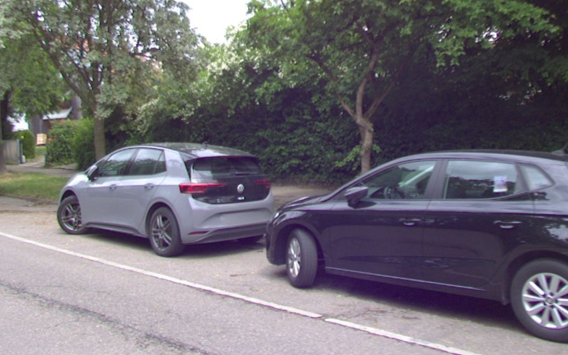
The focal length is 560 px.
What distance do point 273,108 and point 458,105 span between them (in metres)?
5.12

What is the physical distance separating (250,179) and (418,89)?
5.51m

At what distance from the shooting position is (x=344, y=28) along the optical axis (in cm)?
879

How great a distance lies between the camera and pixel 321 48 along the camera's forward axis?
9896 millimetres

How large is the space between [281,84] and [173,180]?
23.8 feet

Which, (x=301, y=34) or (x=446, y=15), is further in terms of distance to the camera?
(x=301, y=34)

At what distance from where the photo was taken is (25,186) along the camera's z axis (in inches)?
711

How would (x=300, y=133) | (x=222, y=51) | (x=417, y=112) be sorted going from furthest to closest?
(x=222, y=51), (x=300, y=133), (x=417, y=112)

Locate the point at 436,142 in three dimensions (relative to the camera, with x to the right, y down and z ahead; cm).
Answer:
(331, -73, 1214)

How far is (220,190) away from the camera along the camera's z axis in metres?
7.72

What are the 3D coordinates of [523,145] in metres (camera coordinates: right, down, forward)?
(4.66, -0.60, 10.90)

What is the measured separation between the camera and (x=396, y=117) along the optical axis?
1280 cm

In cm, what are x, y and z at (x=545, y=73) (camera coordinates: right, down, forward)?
(439, -170, 935)

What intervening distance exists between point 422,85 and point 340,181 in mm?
3302

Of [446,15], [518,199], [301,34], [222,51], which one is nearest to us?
[518,199]

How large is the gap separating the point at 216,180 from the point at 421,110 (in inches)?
257

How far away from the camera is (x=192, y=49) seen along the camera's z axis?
13.5 metres

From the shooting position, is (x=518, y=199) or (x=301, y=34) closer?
(x=518, y=199)

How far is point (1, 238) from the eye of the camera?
382 inches

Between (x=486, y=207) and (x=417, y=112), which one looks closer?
(x=486, y=207)

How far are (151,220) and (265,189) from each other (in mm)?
1687

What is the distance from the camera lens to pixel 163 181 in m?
7.85

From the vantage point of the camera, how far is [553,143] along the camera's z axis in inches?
415
